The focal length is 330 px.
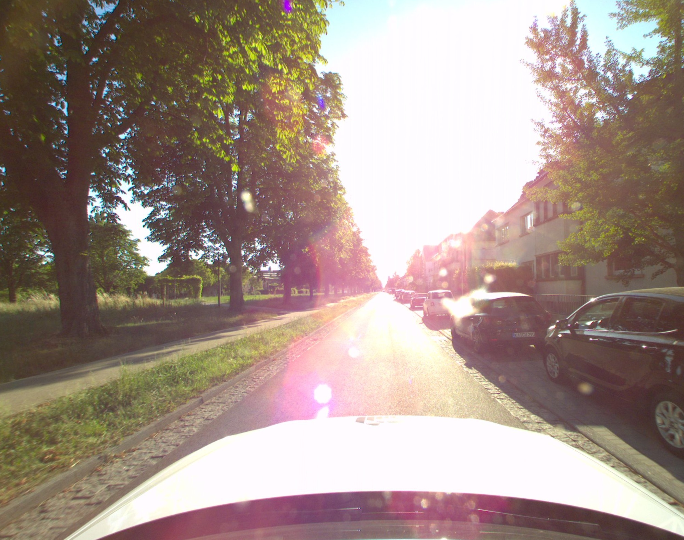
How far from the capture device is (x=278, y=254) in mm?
29027

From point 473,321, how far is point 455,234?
40.3 meters

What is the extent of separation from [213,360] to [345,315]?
14.1 meters

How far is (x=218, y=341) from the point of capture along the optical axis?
34.5ft

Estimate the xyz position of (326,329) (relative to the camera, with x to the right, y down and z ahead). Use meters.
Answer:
(-0.56, 2.52, 14.07)

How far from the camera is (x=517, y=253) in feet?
72.7

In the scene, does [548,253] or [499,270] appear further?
[499,270]

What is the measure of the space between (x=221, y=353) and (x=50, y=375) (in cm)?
291

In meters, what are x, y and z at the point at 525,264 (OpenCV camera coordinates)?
(10.86, -0.33, 18.48)

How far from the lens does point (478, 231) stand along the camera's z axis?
40.1 m

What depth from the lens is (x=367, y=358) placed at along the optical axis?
7584 mm

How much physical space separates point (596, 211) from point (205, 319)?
15.1m

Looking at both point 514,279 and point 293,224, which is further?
point 293,224

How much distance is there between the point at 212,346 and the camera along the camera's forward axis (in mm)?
9528

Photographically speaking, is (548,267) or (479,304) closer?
(479,304)

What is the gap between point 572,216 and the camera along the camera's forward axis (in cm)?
922

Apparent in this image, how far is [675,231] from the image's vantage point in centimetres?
666

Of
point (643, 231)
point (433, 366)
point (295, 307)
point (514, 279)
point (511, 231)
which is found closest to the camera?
point (433, 366)

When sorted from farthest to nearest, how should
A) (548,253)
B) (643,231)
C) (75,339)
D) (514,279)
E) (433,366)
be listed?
(514,279) > (548,253) > (75,339) > (643,231) > (433,366)

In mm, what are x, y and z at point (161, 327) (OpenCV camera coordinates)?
(-6249, 2038, 12390)

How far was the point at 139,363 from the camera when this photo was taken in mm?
7429

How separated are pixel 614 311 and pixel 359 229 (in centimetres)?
4687

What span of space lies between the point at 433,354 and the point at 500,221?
2147 cm
